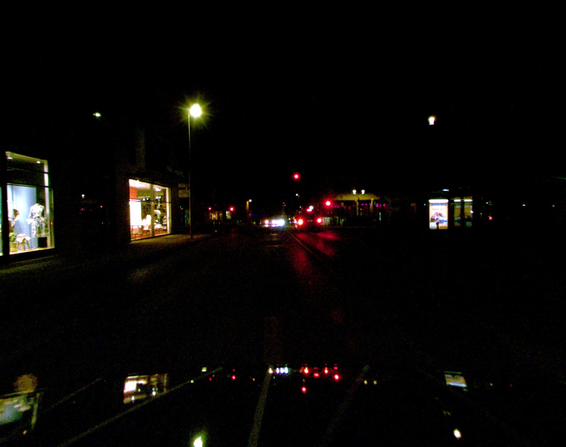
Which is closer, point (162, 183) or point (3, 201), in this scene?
point (3, 201)

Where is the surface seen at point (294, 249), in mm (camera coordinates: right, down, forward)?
(526, 1227, 13649)

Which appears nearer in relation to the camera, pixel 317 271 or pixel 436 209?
pixel 317 271

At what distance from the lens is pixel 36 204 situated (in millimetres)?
10938

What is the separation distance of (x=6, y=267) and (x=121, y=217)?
6486 mm

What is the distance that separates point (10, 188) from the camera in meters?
9.35

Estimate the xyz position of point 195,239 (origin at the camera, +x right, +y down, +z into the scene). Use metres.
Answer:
(-5.84, 1.05, 18.83)

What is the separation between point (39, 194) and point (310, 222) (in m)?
17.8

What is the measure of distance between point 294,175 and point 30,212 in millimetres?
27105

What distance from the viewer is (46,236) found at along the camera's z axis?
32.9 ft

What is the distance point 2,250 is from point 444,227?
2125cm

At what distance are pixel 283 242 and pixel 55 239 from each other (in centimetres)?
1101

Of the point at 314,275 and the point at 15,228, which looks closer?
the point at 314,275

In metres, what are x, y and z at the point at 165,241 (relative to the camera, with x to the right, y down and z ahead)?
(-7.14, 1.09, 16.96)

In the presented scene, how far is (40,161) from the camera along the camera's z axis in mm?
9696

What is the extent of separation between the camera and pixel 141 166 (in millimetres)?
16759

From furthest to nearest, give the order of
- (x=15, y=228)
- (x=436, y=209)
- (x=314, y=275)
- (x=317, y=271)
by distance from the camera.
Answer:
1. (x=436, y=209)
2. (x=15, y=228)
3. (x=317, y=271)
4. (x=314, y=275)

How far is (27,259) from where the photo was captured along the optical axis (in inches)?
358

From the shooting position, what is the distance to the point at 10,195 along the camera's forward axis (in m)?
9.40

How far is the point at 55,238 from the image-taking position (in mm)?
10326

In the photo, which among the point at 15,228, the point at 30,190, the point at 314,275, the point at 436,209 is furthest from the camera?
the point at 436,209

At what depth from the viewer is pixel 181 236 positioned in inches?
839

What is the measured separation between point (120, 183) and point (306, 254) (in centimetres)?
1041
